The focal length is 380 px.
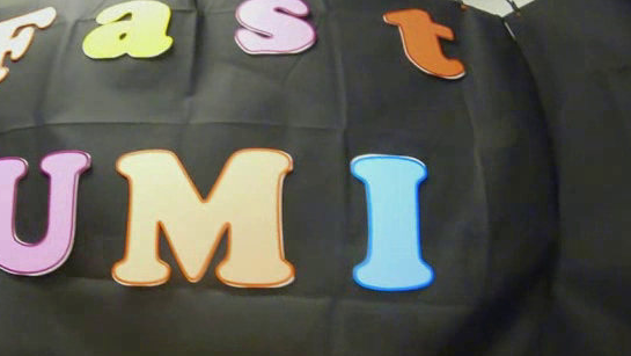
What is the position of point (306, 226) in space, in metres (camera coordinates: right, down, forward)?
(-0.018, 0.106, 0.738)

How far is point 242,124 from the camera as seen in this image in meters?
0.799

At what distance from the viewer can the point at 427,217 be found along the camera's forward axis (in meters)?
0.791

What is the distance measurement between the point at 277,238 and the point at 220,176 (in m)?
0.177

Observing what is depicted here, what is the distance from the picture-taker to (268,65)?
0.872 metres

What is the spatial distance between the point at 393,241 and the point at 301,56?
20.39 inches

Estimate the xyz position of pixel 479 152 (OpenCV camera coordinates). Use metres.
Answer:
(0.403, -0.102, 0.881)

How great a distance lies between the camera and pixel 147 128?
2.511 ft

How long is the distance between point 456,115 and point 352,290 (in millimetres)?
557

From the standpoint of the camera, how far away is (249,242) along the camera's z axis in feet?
2.323

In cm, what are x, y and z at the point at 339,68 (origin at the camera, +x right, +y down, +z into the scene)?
(7.6, -30.0, 89.7)

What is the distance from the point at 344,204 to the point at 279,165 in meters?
0.154

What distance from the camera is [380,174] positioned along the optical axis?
31.61 inches

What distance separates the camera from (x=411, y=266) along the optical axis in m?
0.750

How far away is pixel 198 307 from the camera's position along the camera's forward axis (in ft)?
2.142

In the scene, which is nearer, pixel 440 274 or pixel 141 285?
pixel 141 285

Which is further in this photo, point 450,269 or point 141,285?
point 450,269

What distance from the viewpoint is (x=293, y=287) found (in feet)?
2.283

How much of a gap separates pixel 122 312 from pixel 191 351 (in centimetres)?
16.8

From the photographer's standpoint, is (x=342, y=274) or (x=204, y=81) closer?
(x=342, y=274)

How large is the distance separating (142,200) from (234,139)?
23.3 centimetres
